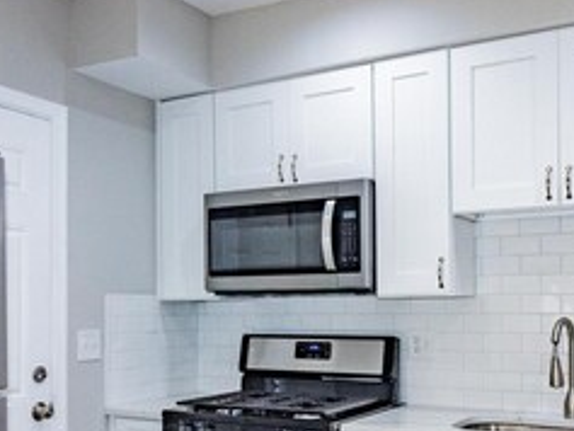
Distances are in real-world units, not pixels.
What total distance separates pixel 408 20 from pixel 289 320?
1359 millimetres

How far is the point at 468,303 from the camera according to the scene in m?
3.11

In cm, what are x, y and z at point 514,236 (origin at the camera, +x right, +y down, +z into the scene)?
(89, 9, 305)

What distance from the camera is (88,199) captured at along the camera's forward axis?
3203mm

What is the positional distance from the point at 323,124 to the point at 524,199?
86 cm

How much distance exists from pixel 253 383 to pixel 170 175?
1012mm

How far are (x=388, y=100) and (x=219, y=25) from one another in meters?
0.86

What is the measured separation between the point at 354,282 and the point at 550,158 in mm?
821

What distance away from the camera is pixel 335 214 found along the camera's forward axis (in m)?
3.00

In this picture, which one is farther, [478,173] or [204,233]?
[204,233]

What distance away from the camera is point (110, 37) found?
3104 millimetres

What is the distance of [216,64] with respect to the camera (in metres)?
3.42

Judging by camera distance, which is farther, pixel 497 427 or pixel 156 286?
pixel 156 286

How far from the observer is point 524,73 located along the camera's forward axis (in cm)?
279

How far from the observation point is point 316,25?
10.5ft

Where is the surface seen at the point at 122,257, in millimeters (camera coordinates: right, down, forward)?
(-711, 191, 3343)

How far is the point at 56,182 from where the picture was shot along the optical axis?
3071 mm

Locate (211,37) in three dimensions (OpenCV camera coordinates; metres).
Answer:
(-0.32, -0.74, 3.44)

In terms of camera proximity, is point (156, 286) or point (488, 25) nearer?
point (488, 25)

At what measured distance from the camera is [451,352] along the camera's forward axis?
10.2 ft

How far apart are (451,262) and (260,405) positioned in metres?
0.94
